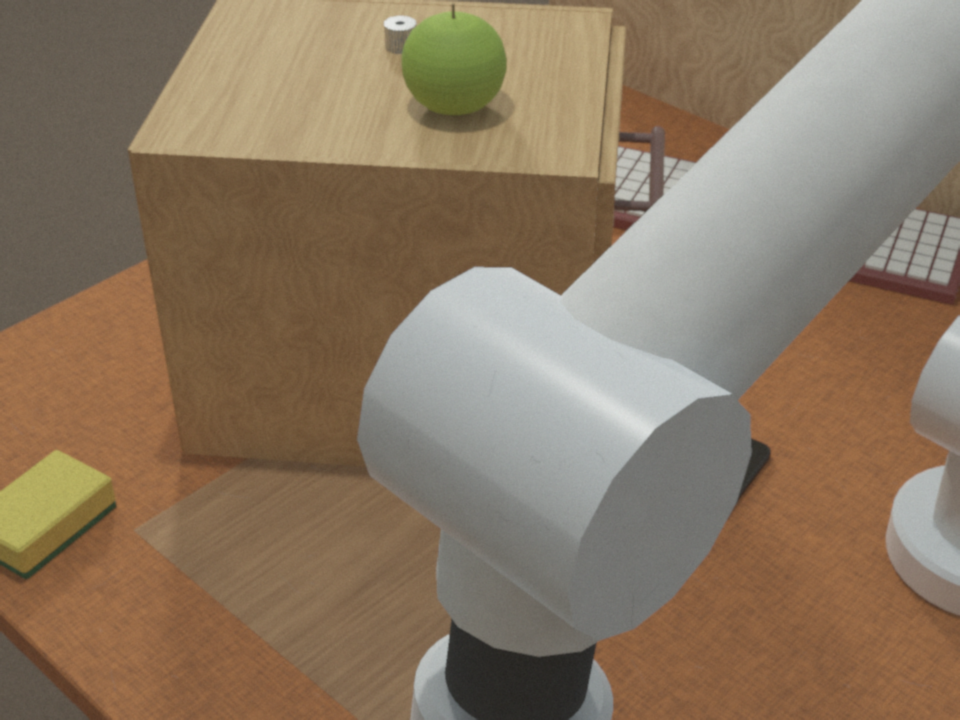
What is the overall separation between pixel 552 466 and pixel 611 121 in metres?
0.569

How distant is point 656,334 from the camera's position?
513 mm

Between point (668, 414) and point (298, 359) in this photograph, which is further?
point (298, 359)

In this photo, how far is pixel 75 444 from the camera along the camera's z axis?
1.130 metres

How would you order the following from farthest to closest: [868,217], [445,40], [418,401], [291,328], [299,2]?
[299,2], [291,328], [445,40], [868,217], [418,401]

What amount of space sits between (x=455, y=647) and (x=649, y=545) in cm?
10.9

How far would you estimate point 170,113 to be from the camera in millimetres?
995

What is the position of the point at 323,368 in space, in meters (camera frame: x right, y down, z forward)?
(-0.115, 0.006, 1.051)

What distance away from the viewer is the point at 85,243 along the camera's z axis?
2602 millimetres

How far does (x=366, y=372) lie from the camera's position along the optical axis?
3.441ft

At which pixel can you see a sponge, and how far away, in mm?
(50, 511), 1027 mm

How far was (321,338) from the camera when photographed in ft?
3.391

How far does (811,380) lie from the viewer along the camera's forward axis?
1.189 m

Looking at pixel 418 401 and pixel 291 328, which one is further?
pixel 291 328

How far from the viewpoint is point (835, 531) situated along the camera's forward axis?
1051 millimetres

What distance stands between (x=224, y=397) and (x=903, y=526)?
0.505m

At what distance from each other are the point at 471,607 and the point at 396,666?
0.433 metres

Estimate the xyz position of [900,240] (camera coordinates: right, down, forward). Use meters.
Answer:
(0.390, -0.111, 1.323)
